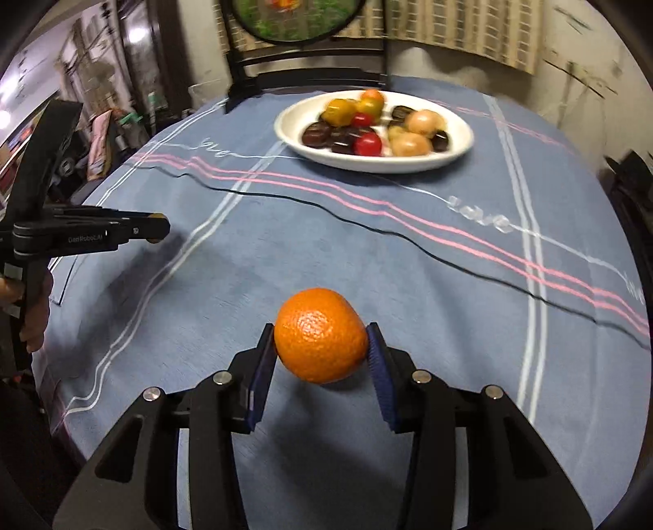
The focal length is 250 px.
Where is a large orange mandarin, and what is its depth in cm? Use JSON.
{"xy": [320, 337], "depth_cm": 9.9}
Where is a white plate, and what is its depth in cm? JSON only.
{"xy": [298, 116], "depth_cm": 32.0}
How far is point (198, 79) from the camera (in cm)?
115.0
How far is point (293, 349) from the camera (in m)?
0.101
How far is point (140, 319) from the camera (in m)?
0.172
